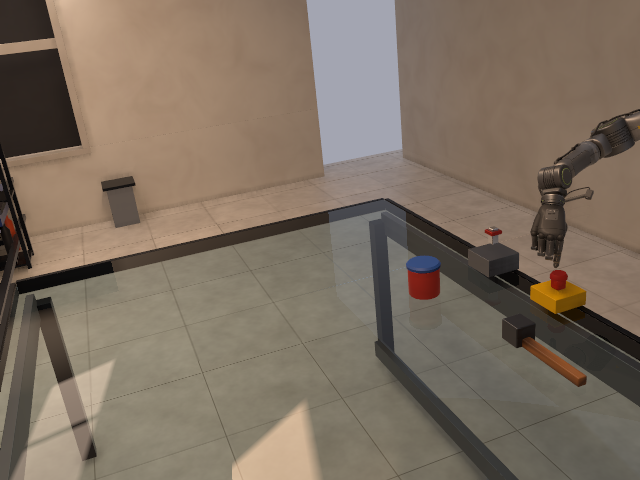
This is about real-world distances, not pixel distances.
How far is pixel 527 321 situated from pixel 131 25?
4.660m

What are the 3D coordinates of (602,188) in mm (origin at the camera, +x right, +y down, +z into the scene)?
(1882, -343, 4051)

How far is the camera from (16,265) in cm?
469.0

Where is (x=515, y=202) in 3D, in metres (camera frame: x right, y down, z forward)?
(1.596, -0.306, 4.964)

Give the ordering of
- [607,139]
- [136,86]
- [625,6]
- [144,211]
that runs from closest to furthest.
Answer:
[607,139], [625,6], [136,86], [144,211]

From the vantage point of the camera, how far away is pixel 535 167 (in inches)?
182.51

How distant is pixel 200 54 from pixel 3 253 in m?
2.413

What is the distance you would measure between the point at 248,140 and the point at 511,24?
2593 mm

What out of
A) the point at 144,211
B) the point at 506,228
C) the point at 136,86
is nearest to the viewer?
the point at 506,228

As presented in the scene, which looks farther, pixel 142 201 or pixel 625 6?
pixel 142 201

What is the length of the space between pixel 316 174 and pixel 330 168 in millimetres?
349

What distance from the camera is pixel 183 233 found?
511.8cm

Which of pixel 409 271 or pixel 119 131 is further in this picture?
pixel 119 131

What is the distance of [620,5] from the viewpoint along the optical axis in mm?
3598

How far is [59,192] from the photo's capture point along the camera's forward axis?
5408mm

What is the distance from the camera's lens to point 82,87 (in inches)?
205.05

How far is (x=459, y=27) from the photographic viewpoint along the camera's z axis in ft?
16.876

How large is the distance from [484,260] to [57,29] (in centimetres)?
440.4

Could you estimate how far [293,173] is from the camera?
20.198 ft

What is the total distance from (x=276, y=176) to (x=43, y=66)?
2.340 meters

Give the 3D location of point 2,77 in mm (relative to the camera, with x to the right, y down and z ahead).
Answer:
(-2818, -1442, 5397)

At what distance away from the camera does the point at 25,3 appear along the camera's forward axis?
5284 mm

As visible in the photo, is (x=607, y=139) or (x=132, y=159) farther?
(x=132, y=159)
